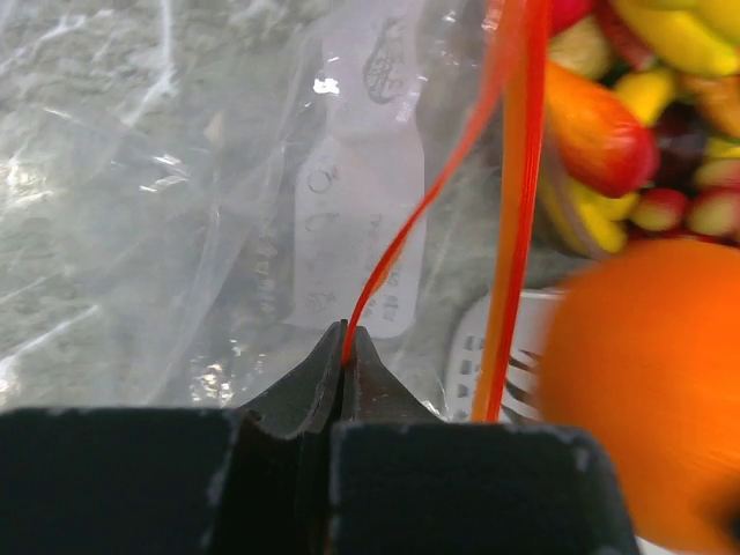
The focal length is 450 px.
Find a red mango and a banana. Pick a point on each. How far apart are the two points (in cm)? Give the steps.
Red mango: at (607, 149), depth ~ 30.1 cm
Banana: at (649, 91), depth ~ 33.5 cm
Gap in the image plane ~ 7.3 cm
Depth gap = 33.5 - 30.1 = 3.4 cm
Straight-line distance = sqrt(gap in the image plane**2 + depth gap**2) = sqrt(7.3**2 + 3.4**2) = 8.1 cm
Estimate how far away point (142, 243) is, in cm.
28.5
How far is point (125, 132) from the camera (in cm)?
27.3
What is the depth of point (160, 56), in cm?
27.8
